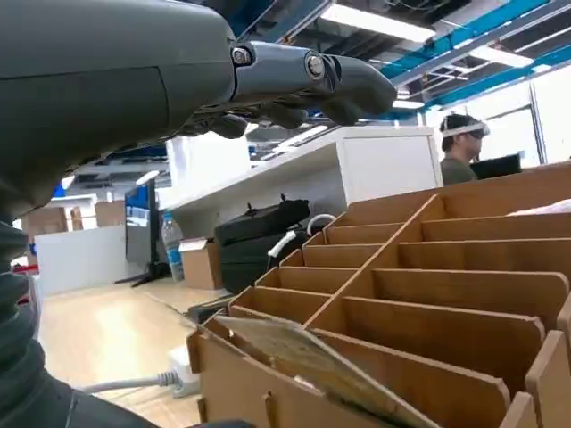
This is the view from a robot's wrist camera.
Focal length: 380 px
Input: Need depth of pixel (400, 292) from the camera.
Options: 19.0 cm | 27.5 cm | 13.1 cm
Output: 19.0 cm
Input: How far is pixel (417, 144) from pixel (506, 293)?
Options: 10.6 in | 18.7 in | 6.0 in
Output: 18.7 in
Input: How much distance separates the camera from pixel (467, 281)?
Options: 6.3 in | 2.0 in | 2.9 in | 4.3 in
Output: 6.3 in
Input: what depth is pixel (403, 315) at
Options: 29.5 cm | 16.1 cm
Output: 16.1 cm
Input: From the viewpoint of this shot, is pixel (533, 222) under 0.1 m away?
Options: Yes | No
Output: No
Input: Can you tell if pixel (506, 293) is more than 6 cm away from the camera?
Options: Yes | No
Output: Yes
